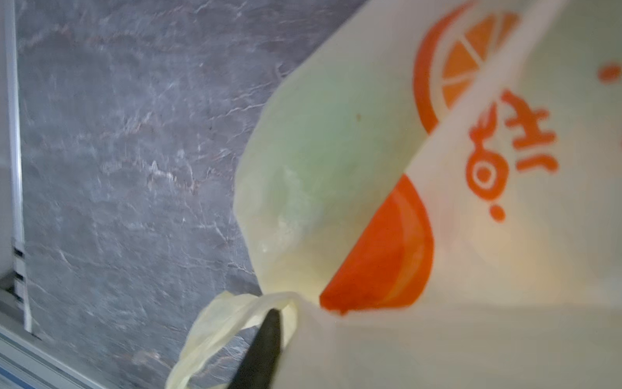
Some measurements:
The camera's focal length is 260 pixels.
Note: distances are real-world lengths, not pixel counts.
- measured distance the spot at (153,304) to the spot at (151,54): 18 centimetres
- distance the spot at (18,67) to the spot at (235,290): 23 centimetres
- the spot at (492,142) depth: 13 centimetres
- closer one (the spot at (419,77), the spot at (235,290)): the spot at (419,77)
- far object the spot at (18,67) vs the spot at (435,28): the spot at (18,67)
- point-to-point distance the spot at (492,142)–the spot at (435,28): 6 centimetres
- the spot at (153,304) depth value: 23 centimetres
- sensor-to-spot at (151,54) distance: 16 centimetres
